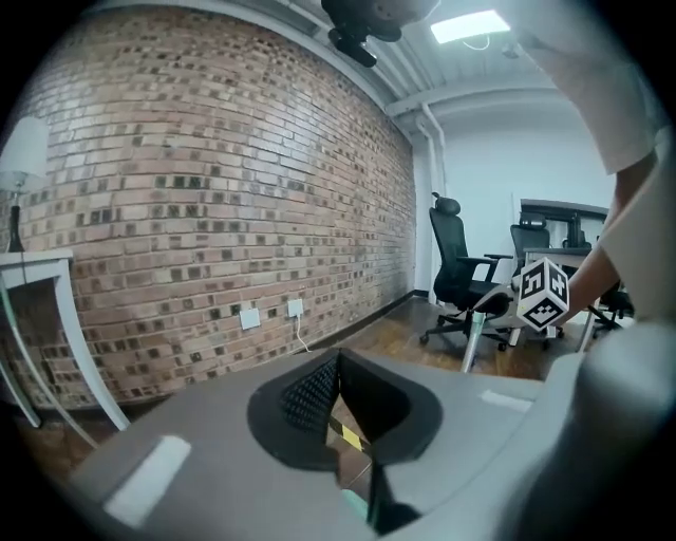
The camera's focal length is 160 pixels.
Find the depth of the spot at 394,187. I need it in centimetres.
161.3 centimetres.
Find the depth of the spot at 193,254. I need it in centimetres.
50.6 centimetres.
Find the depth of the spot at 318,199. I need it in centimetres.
92.0 centimetres.
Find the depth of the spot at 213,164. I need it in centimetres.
50.3 centimetres.
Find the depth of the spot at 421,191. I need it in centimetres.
207.6 centimetres.
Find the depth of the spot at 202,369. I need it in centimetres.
52.3 centimetres.
